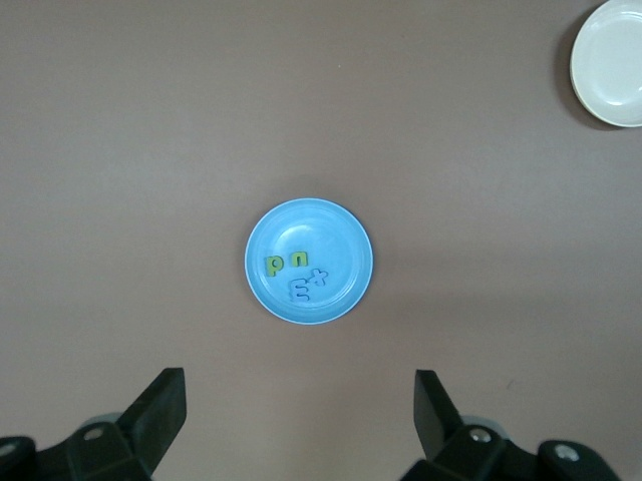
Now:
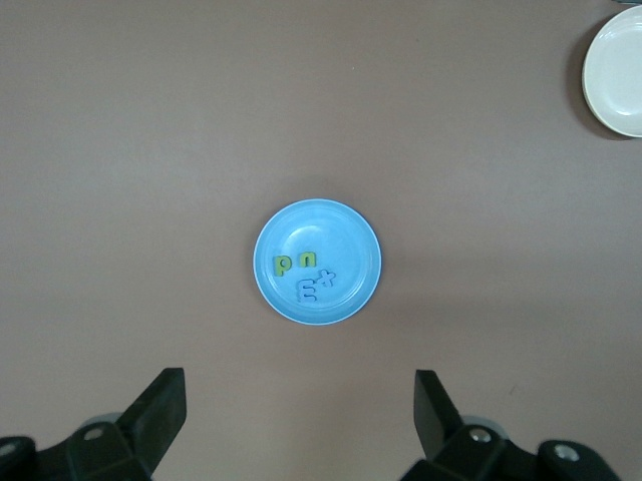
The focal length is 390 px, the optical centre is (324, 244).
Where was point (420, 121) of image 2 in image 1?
[408, 118]
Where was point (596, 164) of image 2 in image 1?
[587, 156]
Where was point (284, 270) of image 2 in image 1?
[276, 270]
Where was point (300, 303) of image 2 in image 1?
[293, 302]
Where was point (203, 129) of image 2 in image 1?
[191, 132]
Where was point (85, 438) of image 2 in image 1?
on the gripper
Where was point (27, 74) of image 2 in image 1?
[16, 83]
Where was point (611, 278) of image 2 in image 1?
[606, 269]
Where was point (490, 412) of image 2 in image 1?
[487, 407]
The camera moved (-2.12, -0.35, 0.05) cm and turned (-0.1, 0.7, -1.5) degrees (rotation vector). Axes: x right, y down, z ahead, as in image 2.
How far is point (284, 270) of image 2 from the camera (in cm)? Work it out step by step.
Match in image 1: (276, 270)
Lens distortion: small
Without the rotation = (276, 270) rotated by (0.1, -0.7, 1.5) degrees = (271, 268)
Disparity in x = 271 − 284 = -13 px
Pixels from centre = 271 − 324 = -53 px
Depth = (focal length × move right − pixels from centre × move ahead) / disparity = (390 × (-2.12) − (-53) × 0.05) / (-13) = (-826.8 − (-2.65)) / (-13) = -824.15 / (-13) = 63.4 cm
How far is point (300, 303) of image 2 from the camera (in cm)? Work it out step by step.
Match in image 1: (293, 302)
Lens distortion: small
Without the rotation = (293, 302) rotated by (0.1, -0.7, 1.5) degrees = (287, 300)
Disparity in x = 287 − 300 = -13 px
Pixels from centre = 287 − 324 = -37 px
Depth = (focal length × move right − pixels from centre × move ahead) / disparity = (390 × (-2.12) − (-37) × 0.05) / (-13) = (-826.8 − (-1.85)) / (-13) = -824.95 / (-13) = 63.5 cm
